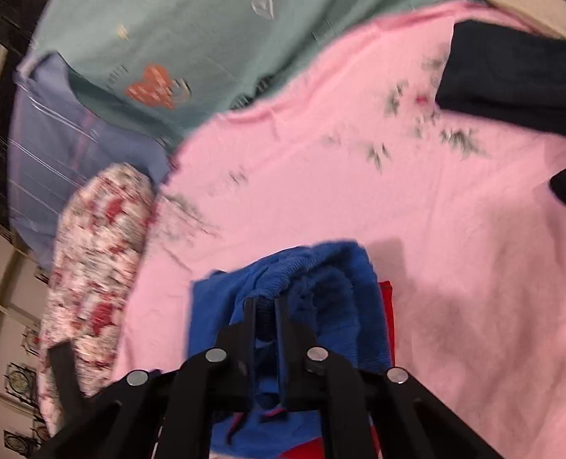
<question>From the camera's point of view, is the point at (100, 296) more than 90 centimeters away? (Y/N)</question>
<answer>N</answer>
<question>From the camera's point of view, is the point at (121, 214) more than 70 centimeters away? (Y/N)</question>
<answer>N</answer>
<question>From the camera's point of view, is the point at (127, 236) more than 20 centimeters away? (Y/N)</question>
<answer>Y</answer>
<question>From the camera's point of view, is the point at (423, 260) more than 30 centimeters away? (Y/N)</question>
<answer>N</answer>
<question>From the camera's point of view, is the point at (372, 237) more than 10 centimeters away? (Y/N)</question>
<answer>Y</answer>
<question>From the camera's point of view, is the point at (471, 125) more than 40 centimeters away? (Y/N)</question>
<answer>N</answer>
